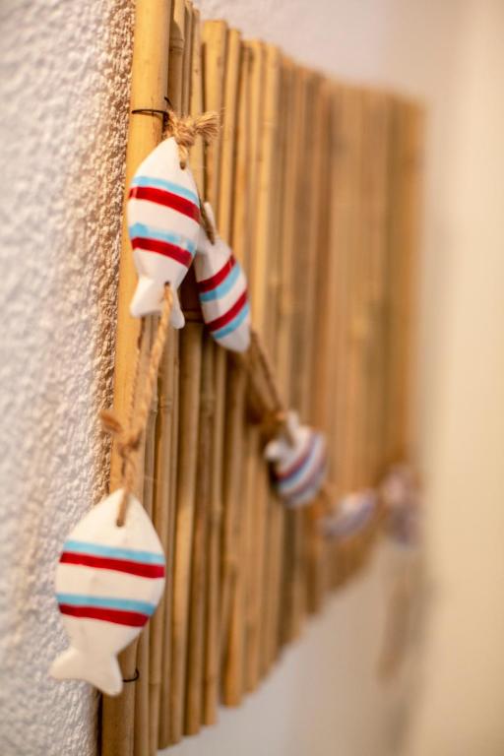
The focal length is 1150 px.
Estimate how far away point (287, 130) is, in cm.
54.6
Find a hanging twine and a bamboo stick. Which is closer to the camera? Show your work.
Hanging twine: at (142, 413), depth ≈ 40.8 cm
Bamboo stick: at (204, 458), depth ≈ 49.1 cm
Comparison: 40.8 < 49.1
Answer: hanging twine
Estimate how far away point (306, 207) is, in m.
0.579
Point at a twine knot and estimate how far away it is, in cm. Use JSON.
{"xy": [191, 131], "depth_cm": 42.2}
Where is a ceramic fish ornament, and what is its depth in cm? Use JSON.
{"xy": [107, 591], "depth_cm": 40.4}
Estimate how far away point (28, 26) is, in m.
0.400
